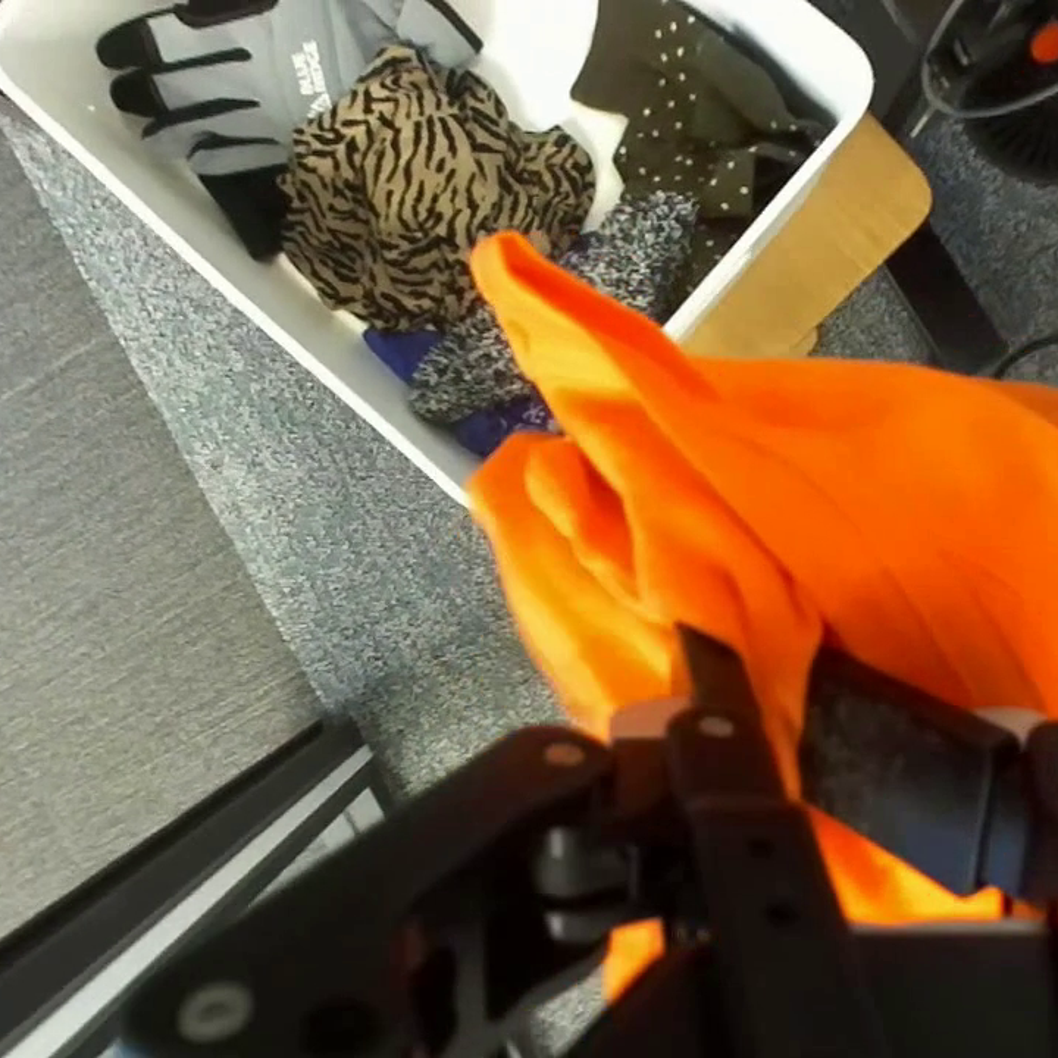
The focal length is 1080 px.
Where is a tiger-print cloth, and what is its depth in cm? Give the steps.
Pixel: (419, 174)
Edge pixels: (319, 293), (507, 118)
Span in pixels = sqrt((507 - 319)**2 + (293 - 118)**2) = 257 px
True span ~ 16.4 cm
Distance from the camera = focal length * true span / span in pixels = 1080 * 16.4 / 257 = 68.9 cm
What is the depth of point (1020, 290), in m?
1.306
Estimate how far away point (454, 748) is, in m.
1.436
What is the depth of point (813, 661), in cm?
15.7
